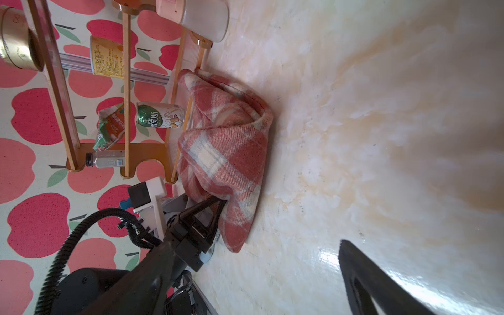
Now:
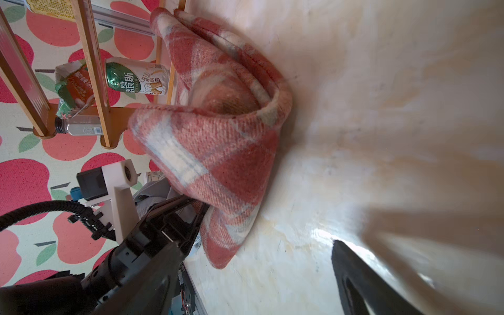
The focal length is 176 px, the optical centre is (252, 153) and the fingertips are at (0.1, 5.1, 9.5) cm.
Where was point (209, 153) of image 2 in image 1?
[227, 147]
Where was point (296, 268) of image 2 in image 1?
[290, 218]
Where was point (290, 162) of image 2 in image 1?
[280, 148]
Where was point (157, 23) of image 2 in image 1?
[184, 79]
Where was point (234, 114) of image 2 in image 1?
[240, 124]
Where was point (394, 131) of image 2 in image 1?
[325, 115]
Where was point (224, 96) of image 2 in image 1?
[235, 119]
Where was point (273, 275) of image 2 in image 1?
[277, 234]
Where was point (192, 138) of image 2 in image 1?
[218, 140]
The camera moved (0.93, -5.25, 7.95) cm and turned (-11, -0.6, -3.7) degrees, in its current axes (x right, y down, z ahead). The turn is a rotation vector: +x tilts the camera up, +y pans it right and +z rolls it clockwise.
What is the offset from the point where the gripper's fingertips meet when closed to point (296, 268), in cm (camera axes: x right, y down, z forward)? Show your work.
Same point in image 1: (290, 218)
Lens distortion: small
Corrected for the turn = (290, 218) rotated by (11, 0.6, 3.7) degrees = (287, 184)
Parallax in y = 184 - 268 = -84 px
Pixels from centre = 184 - 153 = 31 px
Depth = (focal length × move down - pixels from centre × move ahead) / parallax = (176 × (-5.25) - 31 × 7.95) / (-84) = (-924 - 246.45) / (-84) = -1170.45 / (-84) = 13.9 cm
Right of the camera ≈ 3.5 cm
Down from the camera ≈ 8.5 cm
From the fingertips = (right, down, depth) - fingertips = (3.5, 8.5, 13.9) - (0.1, 5.1, 9.5) = (3.4, 3.4, 4.4) cm
Between the fingers? no
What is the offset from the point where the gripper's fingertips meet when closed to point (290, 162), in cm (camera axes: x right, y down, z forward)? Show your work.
Same point in image 1: (280, 148)
Lens distortion: small
Corrected for the turn = (280, 148) rotated by (11, 0.6, 3.7) degrees = (284, 116)
Parallax in y = 116 - 162 = -46 px
Pixels from centre = 116 - 153 = -37 px
Depth = (focal length × move down - pixels from centre × move ahead) / parallax = (176 × (-5.25) - (-37) × 7.95) / (-46) = (-924 - (-294.15)) / (-46) = -629.85 / (-46) = 13.7 cm
Right of the camera = (x - centre x) × depth / focal length = (290 - 252) × 13.7 / 176 = 3.0 cm
Down from the camera = (y - centre y) × depth / focal length = (162 - 153) × 13.7 / 176 = 0.7 cm
From the fingertips = (right, down, depth) - fingertips = (3.0, 0.7, 13.7) - (0.1, 5.1, 9.5) = (2.9, -4.4, 4.2) cm
Between the fingers? no
